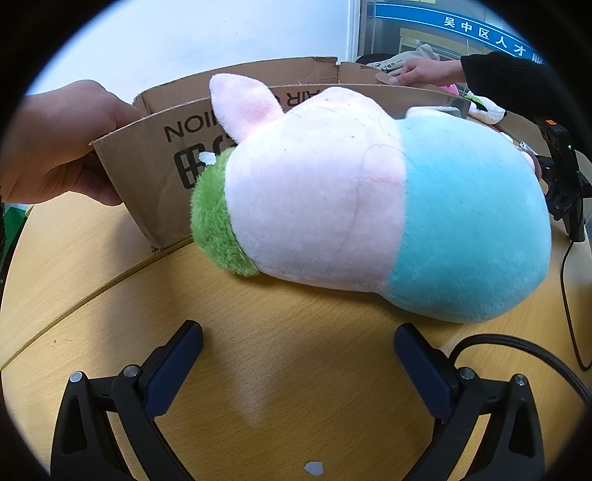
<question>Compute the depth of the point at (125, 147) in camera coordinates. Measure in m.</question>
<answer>Close to 0.080 m.</answer>
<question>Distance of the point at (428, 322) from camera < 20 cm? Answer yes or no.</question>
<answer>Yes</answer>
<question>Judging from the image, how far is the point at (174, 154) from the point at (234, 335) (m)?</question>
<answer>Close to 0.106 m.</answer>
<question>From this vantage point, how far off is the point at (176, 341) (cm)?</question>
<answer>Estimated at 8.9 cm.</answer>
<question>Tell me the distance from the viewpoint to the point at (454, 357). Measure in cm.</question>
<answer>That's 10.4 cm.</answer>
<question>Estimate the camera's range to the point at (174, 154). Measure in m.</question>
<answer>It's about 0.100 m away.</answer>
